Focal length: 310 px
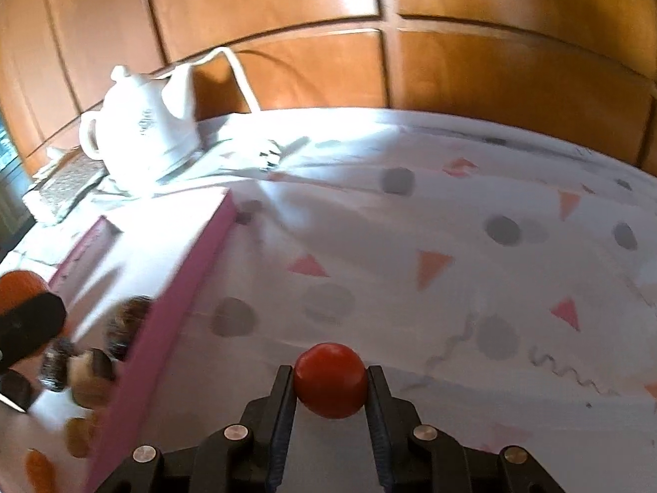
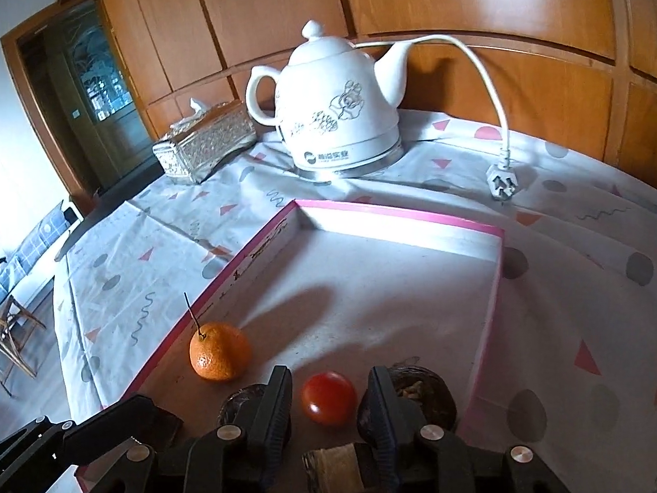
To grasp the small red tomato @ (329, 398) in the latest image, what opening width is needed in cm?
3.0 cm
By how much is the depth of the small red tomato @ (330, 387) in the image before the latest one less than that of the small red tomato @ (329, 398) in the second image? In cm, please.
3.9 cm
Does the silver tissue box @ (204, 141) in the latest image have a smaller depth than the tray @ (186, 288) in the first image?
Nope
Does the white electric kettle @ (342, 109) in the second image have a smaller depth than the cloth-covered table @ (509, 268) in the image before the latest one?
Nope
